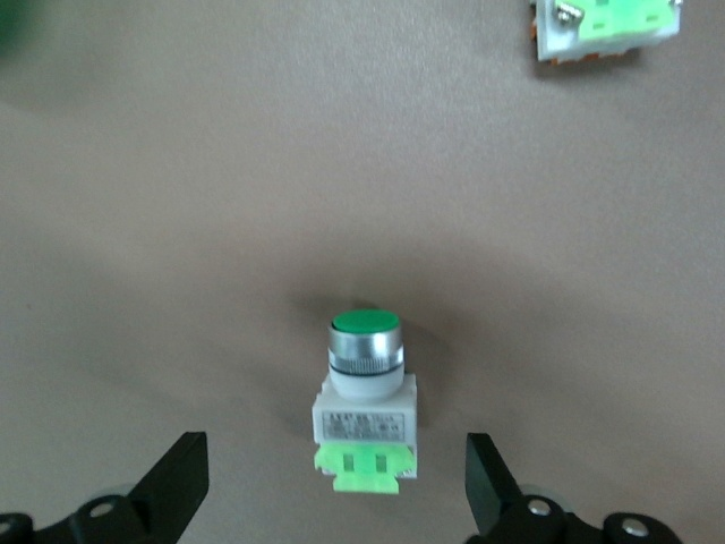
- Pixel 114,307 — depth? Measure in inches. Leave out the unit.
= 7.2
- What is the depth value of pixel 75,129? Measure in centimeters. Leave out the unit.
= 16.8
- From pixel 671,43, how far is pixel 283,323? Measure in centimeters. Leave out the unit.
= 16.5
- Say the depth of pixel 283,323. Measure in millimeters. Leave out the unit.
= 176
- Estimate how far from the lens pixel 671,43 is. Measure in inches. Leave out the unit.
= 5.5
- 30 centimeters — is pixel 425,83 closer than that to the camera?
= Yes
